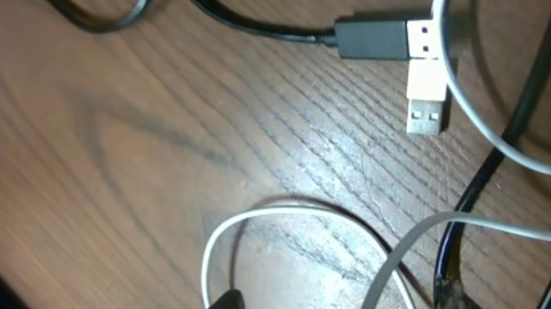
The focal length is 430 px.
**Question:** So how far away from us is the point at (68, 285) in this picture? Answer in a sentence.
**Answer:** The camera is 28.1 cm from the point at (68, 285).

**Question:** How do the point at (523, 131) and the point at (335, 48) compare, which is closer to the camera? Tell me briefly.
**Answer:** The point at (523, 131).

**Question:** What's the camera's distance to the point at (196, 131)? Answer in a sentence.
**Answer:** I'd say 20.5 cm.

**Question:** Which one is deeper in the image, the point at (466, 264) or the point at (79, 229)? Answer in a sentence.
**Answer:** The farther one is the point at (79, 229).

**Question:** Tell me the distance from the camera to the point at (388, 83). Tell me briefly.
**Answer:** 15.4 cm.

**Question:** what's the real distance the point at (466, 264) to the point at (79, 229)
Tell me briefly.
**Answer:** About 21.6 cm.

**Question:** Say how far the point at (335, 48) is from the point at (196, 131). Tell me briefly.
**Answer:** About 7.7 cm apart.

